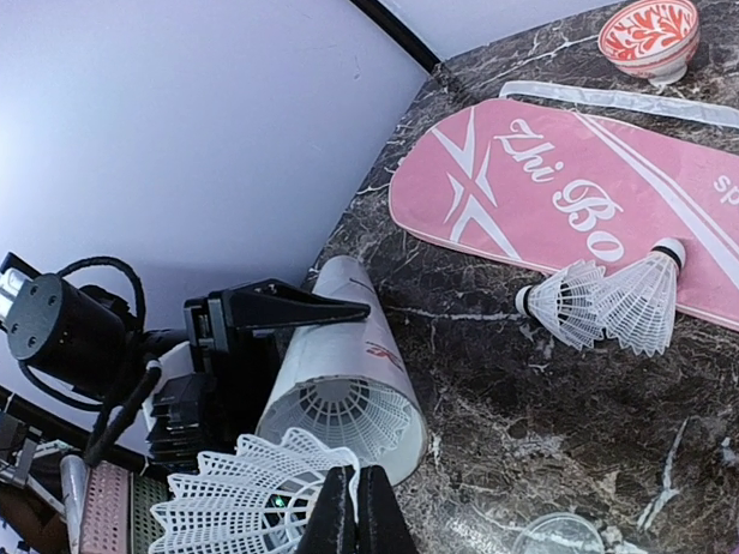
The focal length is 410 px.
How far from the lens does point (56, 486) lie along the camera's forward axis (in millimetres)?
676

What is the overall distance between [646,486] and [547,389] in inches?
4.22

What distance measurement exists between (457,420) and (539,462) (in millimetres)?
88

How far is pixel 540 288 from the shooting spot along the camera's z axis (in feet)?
0.945

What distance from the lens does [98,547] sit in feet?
1.451

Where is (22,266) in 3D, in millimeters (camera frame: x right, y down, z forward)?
(-423, -12, 378)

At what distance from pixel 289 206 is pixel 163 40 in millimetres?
383

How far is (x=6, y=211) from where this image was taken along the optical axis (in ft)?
1.545

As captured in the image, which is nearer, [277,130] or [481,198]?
[481,198]

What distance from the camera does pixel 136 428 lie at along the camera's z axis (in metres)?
0.628

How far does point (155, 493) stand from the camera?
2.104 ft

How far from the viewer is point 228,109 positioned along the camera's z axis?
64.4 cm

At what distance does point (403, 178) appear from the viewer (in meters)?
0.585

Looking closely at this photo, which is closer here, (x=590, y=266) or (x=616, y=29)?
(x=590, y=266)

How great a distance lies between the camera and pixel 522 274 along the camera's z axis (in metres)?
0.356

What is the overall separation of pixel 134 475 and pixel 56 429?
7.34 inches

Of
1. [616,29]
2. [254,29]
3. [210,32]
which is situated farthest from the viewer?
[254,29]

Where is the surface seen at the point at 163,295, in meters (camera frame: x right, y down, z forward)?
(-0.343, 0.031, 0.628)

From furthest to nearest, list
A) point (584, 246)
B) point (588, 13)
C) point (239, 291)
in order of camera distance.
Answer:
point (588, 13) > point (584, 246) > point (239, 291)

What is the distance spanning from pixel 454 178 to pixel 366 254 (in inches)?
6.64

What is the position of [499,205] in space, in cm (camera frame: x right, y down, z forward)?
(13.9, -7.6, 42.0)

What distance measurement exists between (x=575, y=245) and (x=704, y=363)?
148 mm

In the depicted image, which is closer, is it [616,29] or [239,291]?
[239,291]
